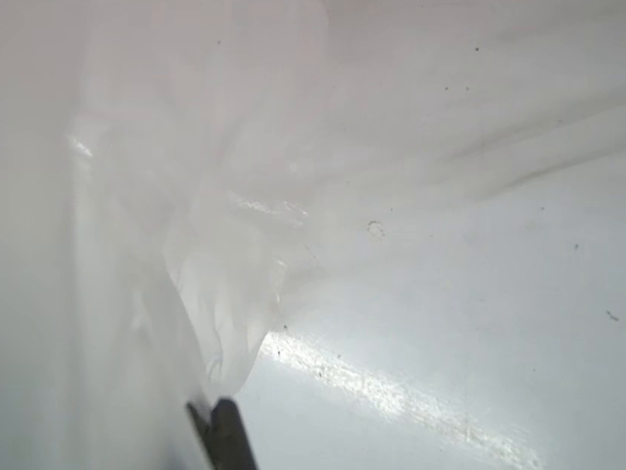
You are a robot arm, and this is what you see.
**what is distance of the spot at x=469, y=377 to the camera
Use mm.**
303 millimeters

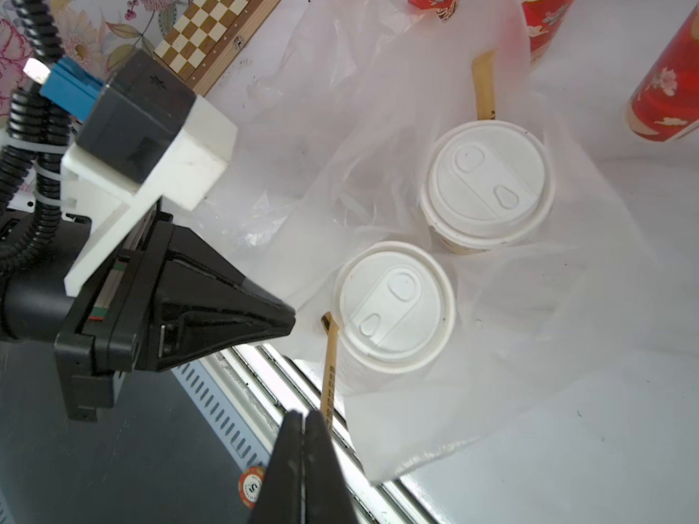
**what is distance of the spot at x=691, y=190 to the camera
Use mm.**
400 millimeters

